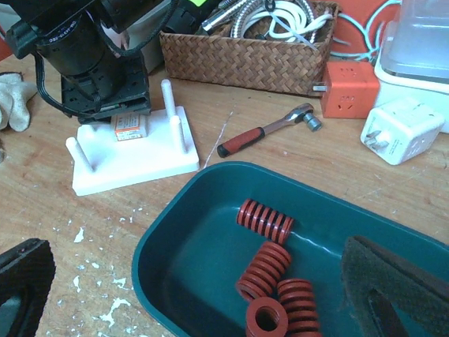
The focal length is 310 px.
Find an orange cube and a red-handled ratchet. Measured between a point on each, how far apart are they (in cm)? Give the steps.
Orange cube: at (348, 88), depth ≈ 39.6 cm
Red-handled ratchet: at (267, 131), depth ≈ 41.3 cm
Offset across the image ≈ 11.5 cm
Depth offset = 41.3 − 39.6 = 1.7 cm
Straight-line distance = √(offset across the image² + depth offset²) = √(11.5² + 1.7²) = 11.6 cm
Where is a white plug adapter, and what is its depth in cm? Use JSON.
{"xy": [398, 128], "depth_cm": 33.8}
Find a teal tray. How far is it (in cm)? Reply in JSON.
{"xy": [181, 234], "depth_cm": 30.5}
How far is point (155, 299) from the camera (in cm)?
26.4
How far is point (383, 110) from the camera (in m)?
0.355
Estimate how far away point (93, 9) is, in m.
0.273
